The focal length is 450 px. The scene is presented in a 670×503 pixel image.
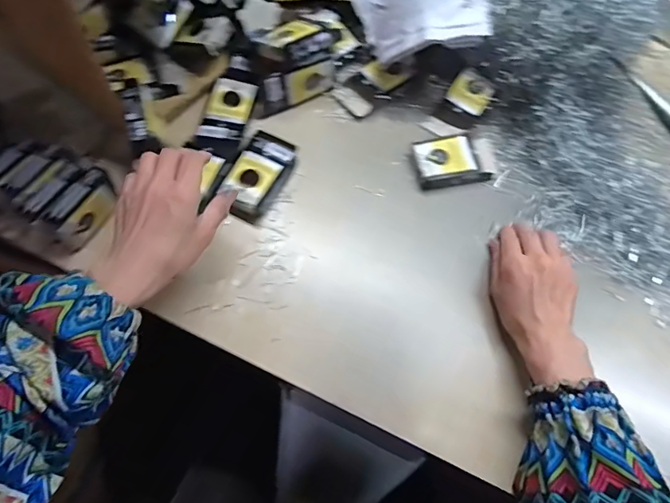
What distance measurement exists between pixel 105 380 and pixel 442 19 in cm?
48.3

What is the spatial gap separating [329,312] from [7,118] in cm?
44.0

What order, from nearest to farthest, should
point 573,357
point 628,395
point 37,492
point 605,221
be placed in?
point 37,492 < point 573,357 < point 628,395 < point 605,221

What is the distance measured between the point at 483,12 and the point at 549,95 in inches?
4.71

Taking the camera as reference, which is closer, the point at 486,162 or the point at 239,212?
the point at 239,212

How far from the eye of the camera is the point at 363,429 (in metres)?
0.44

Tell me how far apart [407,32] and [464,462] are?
451mm

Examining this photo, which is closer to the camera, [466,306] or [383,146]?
[466,306]

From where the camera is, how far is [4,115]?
20.78 inches

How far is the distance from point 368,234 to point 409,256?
5.2 cm

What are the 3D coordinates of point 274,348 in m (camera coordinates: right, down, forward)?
(-0.061, 0.098, 0.457)

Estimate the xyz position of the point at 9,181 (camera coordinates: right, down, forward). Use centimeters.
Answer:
(-32.5, -7.0, 45.2)

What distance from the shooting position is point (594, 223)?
20.18 inches

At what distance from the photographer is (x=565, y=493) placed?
0.34m

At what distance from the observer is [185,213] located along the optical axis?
1.275 ft

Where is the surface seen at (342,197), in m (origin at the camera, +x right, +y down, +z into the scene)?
(0.009, -0.062, 0.521)

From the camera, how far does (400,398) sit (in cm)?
43.8

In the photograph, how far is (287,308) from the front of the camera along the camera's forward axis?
18.51 inches

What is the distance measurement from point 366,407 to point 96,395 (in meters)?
0.24

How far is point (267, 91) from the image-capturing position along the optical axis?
534mm

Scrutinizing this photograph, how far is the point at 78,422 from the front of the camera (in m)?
0.34

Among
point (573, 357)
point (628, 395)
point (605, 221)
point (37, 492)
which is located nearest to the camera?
point (37, 492)
